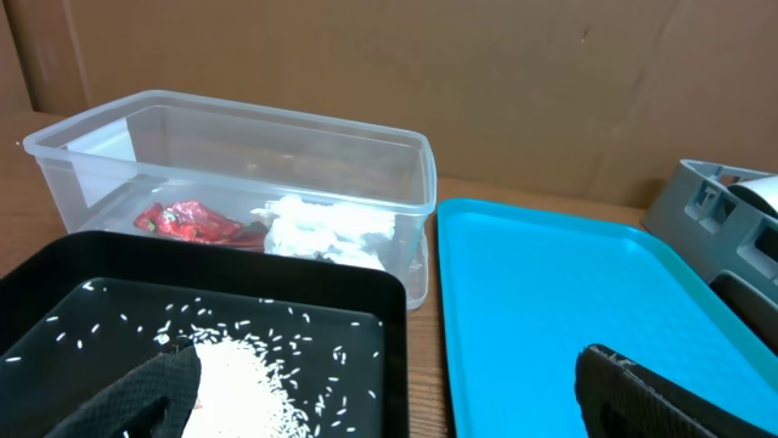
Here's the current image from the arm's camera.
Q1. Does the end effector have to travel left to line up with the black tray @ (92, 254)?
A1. yep

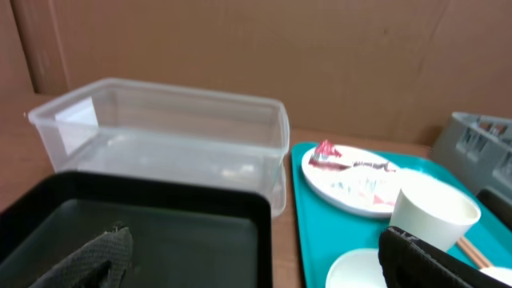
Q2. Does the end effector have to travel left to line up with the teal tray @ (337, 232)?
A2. nope

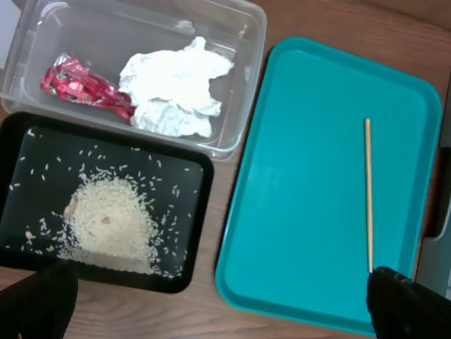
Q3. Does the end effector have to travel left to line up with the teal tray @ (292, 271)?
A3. nope

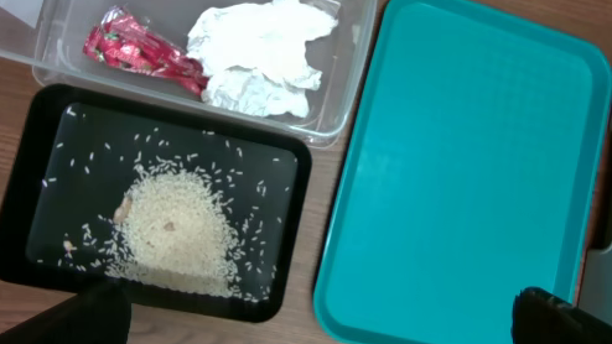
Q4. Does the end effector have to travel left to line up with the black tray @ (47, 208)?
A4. yep

